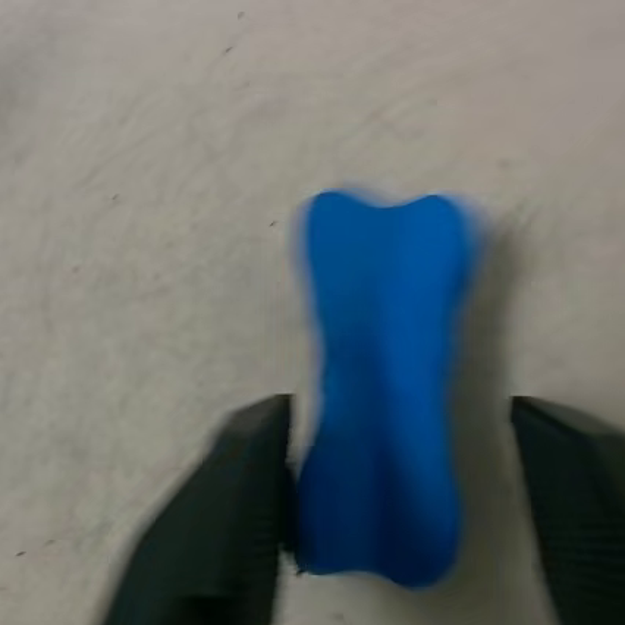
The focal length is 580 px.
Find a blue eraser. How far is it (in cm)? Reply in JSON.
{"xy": [390, 270], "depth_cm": 11.1}
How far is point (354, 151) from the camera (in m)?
0.149
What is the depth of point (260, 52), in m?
0.165
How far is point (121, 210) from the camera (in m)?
0.155
